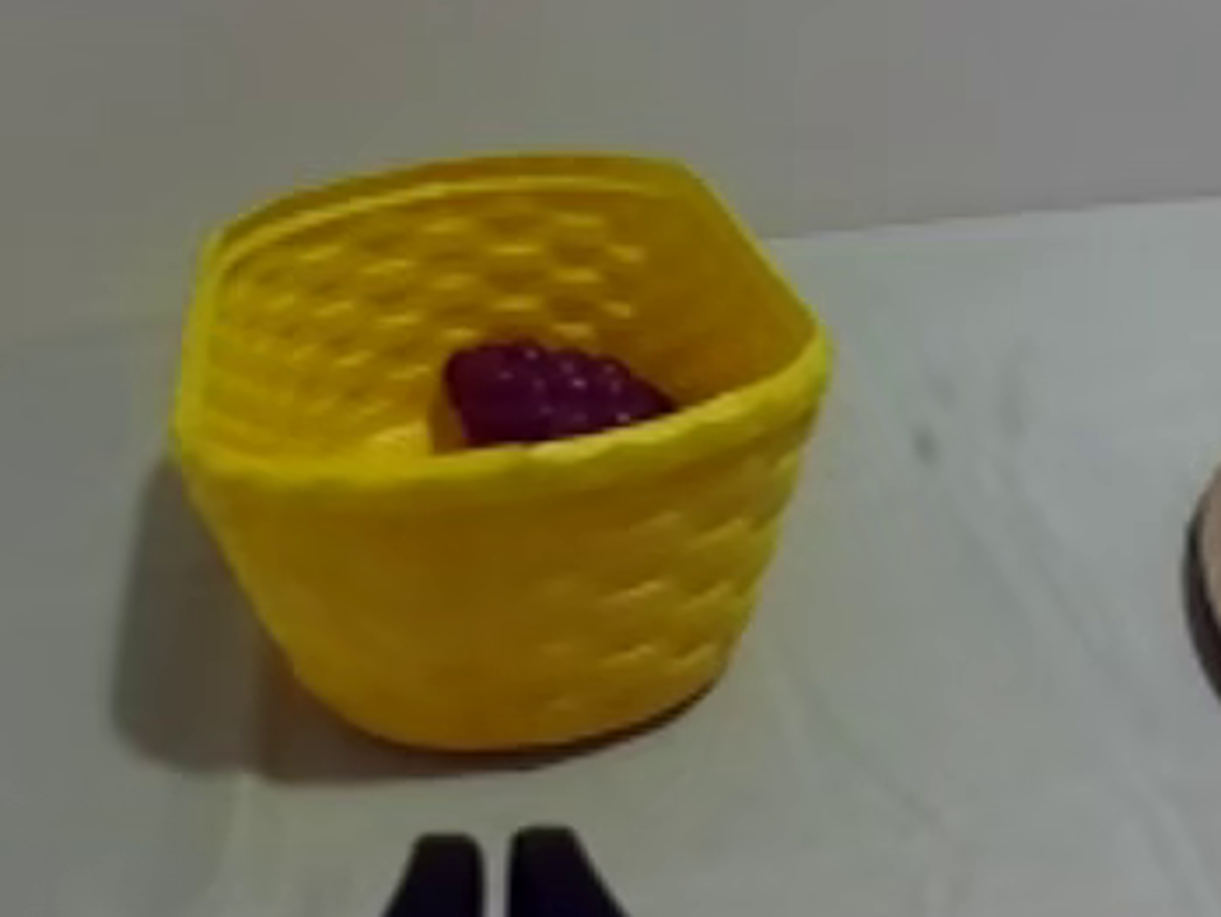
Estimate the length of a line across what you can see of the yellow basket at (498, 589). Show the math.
Physical size ~ 16.6 cm
Opposite edges: (180, 451), (799, 451)
Apparent size = 799 - 180 = 619 px
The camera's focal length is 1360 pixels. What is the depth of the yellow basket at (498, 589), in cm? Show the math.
Distance = focal length * physical size / apparent size = 1360 * 16.6 / 619 = 36.5 cm
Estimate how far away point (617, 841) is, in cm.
37.1
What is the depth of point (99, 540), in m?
0.543
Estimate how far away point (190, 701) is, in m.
0.452
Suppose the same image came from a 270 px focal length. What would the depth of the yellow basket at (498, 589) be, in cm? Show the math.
Distance = focal length * physical size / apparent size = 270 * 16.6 / 619 = 7.2 cm
